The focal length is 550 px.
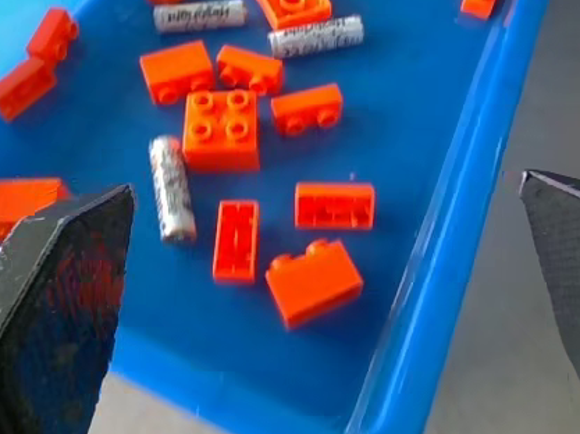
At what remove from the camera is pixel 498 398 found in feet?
0.60

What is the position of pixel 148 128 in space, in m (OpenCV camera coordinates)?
(-0.061, -0.038, 0.234)

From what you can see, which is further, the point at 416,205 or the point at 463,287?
the point at 416,205

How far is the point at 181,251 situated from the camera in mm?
207

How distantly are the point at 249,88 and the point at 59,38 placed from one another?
0.10m

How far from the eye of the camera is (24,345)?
0.06 metres

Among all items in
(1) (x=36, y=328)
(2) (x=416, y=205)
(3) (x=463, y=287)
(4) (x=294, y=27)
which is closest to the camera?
(1) (x=36, y=328)

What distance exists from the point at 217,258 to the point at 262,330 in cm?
2.9

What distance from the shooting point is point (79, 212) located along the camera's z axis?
0.250 ft

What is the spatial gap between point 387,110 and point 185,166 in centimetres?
8.9

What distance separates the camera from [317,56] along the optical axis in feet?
0.81

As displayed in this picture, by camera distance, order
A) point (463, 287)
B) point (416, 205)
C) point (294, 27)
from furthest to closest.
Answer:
point (294, 27)
point (416, 205)
point (463, 287)

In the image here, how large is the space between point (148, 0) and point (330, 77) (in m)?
0.10

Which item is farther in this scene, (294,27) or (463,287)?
(294,27)

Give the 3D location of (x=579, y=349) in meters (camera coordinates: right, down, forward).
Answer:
(0.042, 0.019, 0.082)

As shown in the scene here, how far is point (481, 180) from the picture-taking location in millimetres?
162

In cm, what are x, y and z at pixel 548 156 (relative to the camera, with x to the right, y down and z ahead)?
(10.6, -2.5, 22.3)

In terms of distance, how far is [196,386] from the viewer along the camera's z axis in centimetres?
13.1

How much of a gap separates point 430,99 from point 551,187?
15.1 cm

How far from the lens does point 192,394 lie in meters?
0.13

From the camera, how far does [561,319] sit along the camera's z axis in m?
0.09

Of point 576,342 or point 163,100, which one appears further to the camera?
point 163,100

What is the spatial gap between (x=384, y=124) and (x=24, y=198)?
0.481 feet
